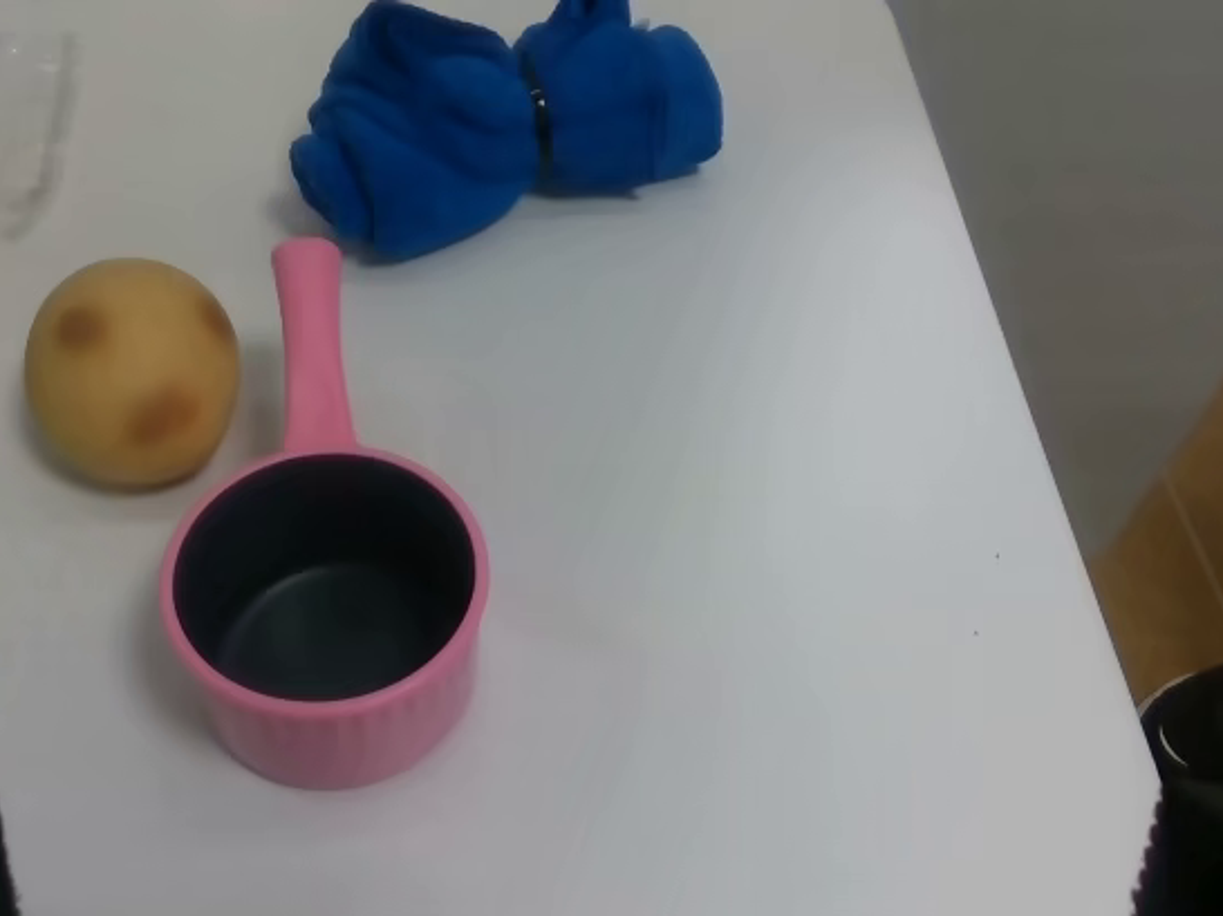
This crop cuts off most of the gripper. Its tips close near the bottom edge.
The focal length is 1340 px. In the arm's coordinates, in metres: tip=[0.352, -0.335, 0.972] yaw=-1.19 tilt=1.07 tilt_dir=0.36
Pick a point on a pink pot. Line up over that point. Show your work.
Pink pot: pixel (325, 617)
Where the gripper would land: below the picture
Error right in the picture ≈ -0.059 m
Error up in the picture ≈ 0.168 m
Picture right, in the arm's axes = (cos(yaw), sin(yaw)) = (cos(-1.19), sin(-1.19)) = (0.372, -0.928)
Picture up, in the arm's axes = (-sin(yaw), cos(yaw)) = (0.928, 0.372)
Move = error right × picture right + error up × picture up = -0.059 × (0.372, -0.928) + 0.168 × (0.928, 0.372) = (0.134, 0.117) m
Goal = tip + move = (0.352, -0.335) + (0.134, 0.117) = (0.486, -0.218) m
Length of the move = √(0.134² + 0.117²) = 0.178 m
Lined up already (within 0.02 m)? 0.178 ≥ 0.02, so no
